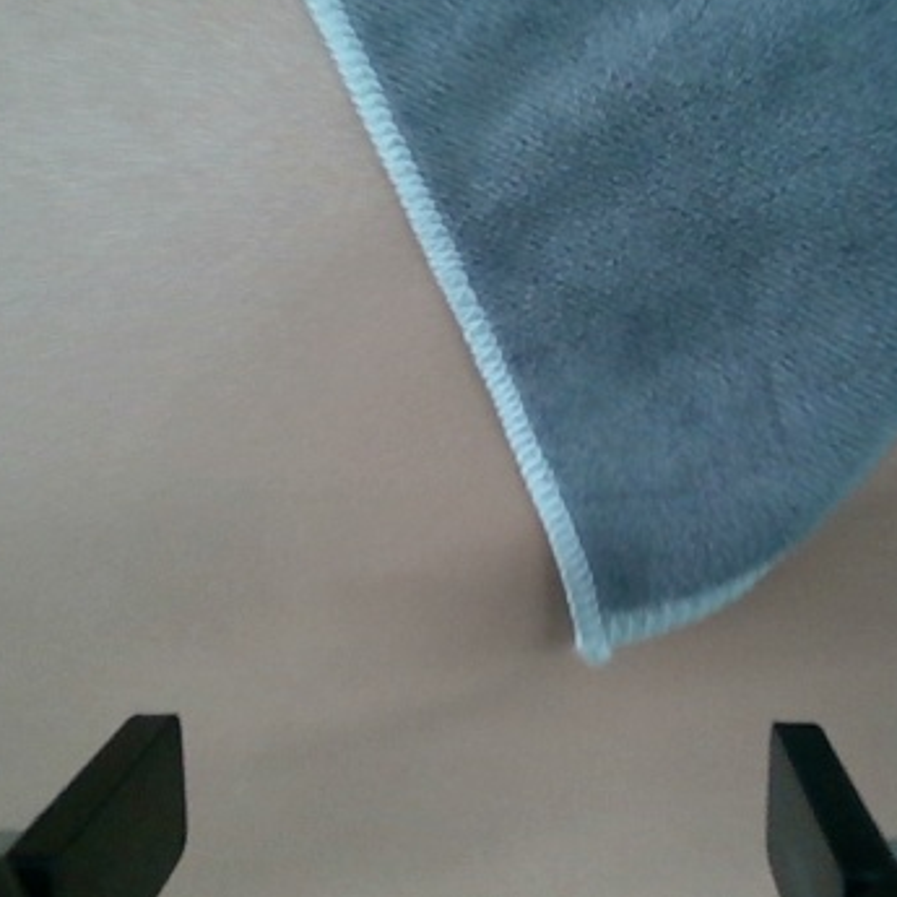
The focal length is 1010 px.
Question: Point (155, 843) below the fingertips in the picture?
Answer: Yes.

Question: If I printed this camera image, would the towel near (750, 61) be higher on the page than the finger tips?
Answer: Yes.

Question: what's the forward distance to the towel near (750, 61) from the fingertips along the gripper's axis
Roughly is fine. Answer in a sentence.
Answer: Along the tool axis, the towel near (750, 61) sits beyond the tool tip by 0.05 metres.

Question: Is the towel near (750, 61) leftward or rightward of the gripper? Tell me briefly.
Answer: The towel near (750, 61) is positioned to the gripper's right.

